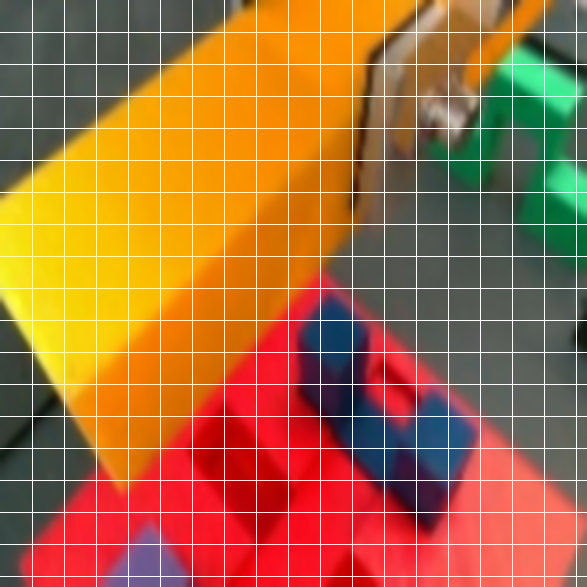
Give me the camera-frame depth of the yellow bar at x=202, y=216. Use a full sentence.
The camera sees the yellow bar at x=202, y=216 at a depth of 111 mm.
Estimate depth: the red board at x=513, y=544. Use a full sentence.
Judging by eye, the red board at x=513, y=544 is 307 mm from the camera.
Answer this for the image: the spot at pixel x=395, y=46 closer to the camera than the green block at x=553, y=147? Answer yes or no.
yes
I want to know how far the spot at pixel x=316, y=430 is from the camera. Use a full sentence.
The camera depth at the spot at pixel x=316, y=430 is 339 mm.
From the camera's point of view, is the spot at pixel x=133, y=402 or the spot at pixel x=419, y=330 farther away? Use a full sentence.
Of the two, the spot at pixel x=419, y=330 and the spot at pixel x=133, y=402, the farther is the spot at pixel x=419, y=330.
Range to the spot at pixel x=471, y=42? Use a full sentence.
The range from the camera to the spot at pixel x=471, y=42 is 116 mm.
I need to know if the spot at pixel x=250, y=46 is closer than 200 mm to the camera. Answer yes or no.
yes
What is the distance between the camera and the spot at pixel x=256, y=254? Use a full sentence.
The camera depth at the spot at pixel x=256, y=254 is 119 mm.
